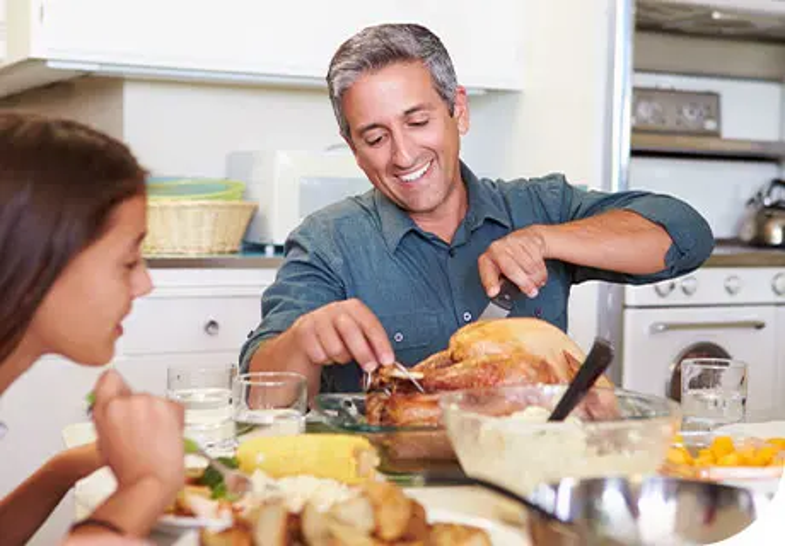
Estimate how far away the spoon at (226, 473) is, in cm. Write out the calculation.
Opposite edges: (184, 446), (248, 489)
Physical span across the view ≈ 6.2 cm
Span in pixels = √((248 − 184)² + (489 − 446)²) = 77 px
Focal length ≈ 1140 px
Distance = focal length × physical span / span in pixels = 1140 × 6.2 / 77 = 91.8 cm
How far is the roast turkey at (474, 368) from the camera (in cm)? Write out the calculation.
Opposite edges: (366, 417), (578, 346)
Physical span across the view ≈ 23.8 cm
Span in pixels = √((578 − 366)² + (417 − 346)²) = 224 px
Distance = focal length × physical span / span in pixels = 1140 × 23.8 / 224 = 121.1 cm
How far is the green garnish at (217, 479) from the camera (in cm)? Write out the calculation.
Opposite edges: (234, 463), (212, 496)
Physical span across the view ≈ 3.4 cm
Span in pixels = √((234 − 212)² + (496 − 463)²) = 40 px
Distance = focal length × physical span / span in pixels = 1140 × 3.4 / 40 = 96.9 cm
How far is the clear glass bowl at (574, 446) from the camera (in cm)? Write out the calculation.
Opposite edges: (448, 440), (680, 415)
Physical span across the view ≈ 19.4 cm
Span in pixels = √((680 − 448)² + (440 − 415)²) = 233 px
Distance = focal length × physical span / span in pixels = 1140 × 19.4 / 233 = 94.9 cm
